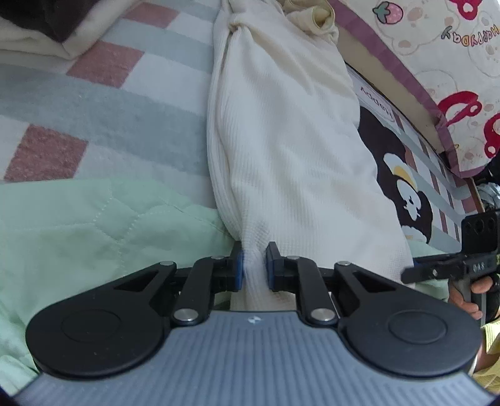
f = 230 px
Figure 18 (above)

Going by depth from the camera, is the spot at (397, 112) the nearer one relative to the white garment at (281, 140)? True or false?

false

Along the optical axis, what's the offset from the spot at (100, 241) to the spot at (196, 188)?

Around 64 millimetres deeper.

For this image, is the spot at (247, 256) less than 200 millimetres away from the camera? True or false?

true

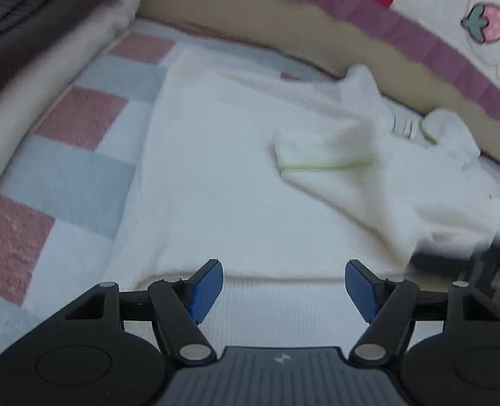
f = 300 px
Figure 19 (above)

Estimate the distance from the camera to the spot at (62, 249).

Roughly 167 millimetres from the viewpoint.

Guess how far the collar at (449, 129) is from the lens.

I'd say 339 millimetres.

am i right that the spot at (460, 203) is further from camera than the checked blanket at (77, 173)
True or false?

true

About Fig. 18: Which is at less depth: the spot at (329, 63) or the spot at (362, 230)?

Looks like the spot at (362, 230).

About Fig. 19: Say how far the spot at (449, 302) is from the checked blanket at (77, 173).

About 234 millimetres, straight-line.

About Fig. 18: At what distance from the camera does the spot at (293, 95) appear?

I'd estimate 244 millimetres.

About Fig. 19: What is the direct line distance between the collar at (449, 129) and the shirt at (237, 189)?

Close to 326 millimetres.

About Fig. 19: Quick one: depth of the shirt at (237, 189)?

It's 214 millimetres away.

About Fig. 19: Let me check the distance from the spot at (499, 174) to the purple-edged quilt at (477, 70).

~212 millimetres

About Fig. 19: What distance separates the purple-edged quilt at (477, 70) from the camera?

That's 300 millimetres.

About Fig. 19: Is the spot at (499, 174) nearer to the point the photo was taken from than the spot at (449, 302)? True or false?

false

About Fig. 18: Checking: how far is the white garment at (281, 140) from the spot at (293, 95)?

Straight line: 74 millimetres.

